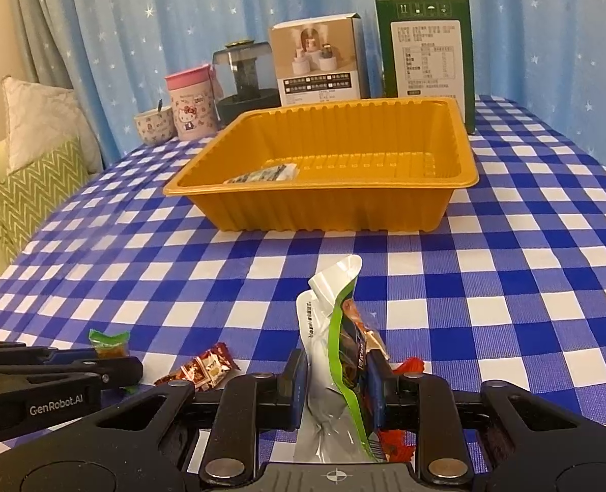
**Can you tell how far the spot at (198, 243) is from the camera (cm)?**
Around 36.8 centimetres

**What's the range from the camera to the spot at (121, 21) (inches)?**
Around 40.0 inches

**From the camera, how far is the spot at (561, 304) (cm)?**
Around 21.5 centimetres

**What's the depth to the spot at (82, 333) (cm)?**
Around 28.5 centimetres

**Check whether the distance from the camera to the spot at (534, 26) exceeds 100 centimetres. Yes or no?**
No

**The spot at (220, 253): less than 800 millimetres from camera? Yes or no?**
Yes

